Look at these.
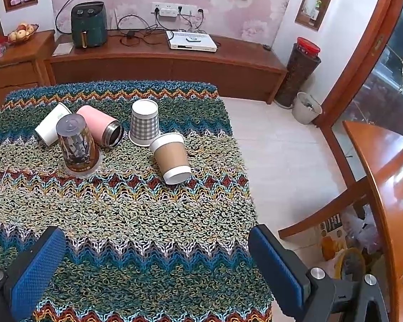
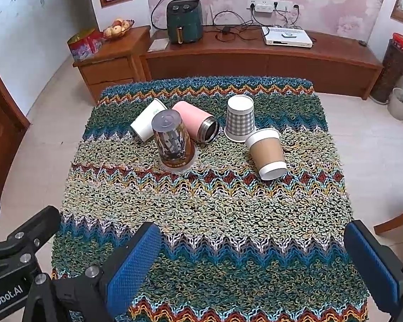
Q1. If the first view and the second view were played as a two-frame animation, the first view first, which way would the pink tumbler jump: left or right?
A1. right

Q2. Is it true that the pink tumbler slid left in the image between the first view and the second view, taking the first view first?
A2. no

